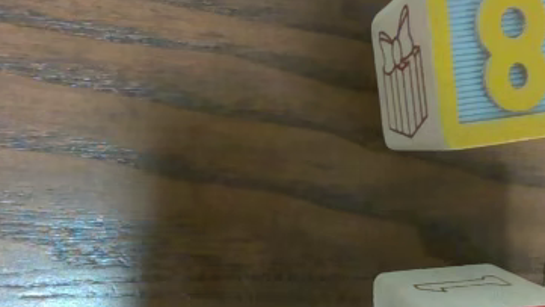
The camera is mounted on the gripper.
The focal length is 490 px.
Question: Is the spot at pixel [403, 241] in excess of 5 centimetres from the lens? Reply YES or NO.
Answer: YES

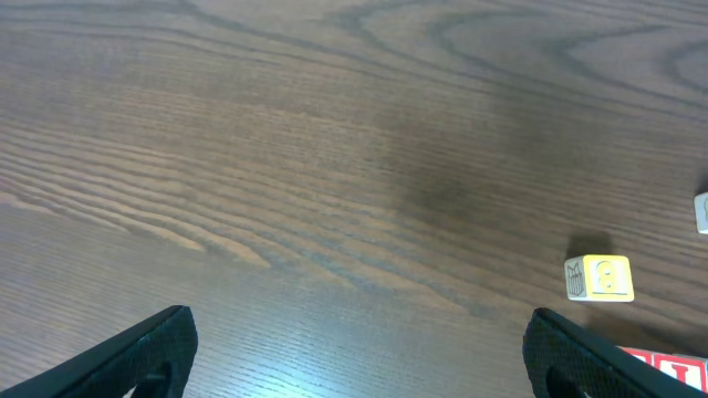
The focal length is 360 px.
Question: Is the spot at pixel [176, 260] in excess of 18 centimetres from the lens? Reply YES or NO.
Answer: YES

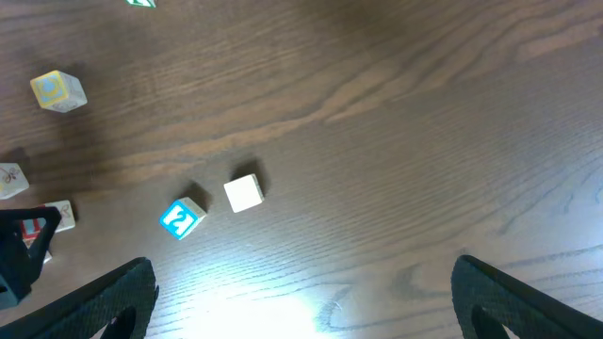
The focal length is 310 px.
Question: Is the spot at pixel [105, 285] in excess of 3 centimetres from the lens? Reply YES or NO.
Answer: YES

